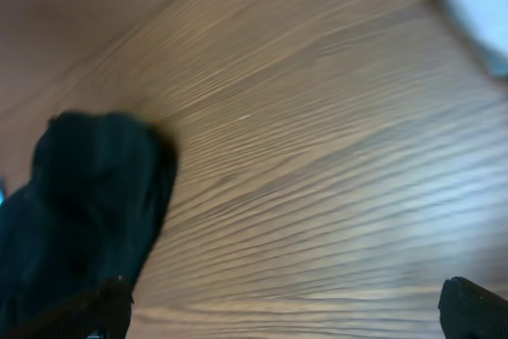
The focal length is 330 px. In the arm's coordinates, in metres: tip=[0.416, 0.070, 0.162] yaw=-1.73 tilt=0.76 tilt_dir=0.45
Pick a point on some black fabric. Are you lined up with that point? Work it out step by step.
Black fabric: at (68, 234)
Going straight down, the gripper lands at: (396, 255)
Error right in the image ≈ -0.388 m
Error up in the image ≈ 0.011 m
Image right, in the arm's axes = (cos(yaw), sin(yaw)) = (cos(-1.73), sin(-1.73)) = (-0.159, -0.987)
Image up, in the arm's axes = (-sin(yaw), cos(yaw)) = (0.987, -0.159)
Move = error right × image right + error up × image up = -0.388 × (-0.159, -0.987) + 0.011 × (0.987, -0.159) = (0.073, 0.381) m
Goal = tip + move = (0.416, 0.070) + (0.073, 0.381) = (0.489, 0.451) m
Distance to move = √(0.073² + 0.381²) = 0.388 m
Lined up (within 0.02 m)? 0.388 ≥ 0.02, so no
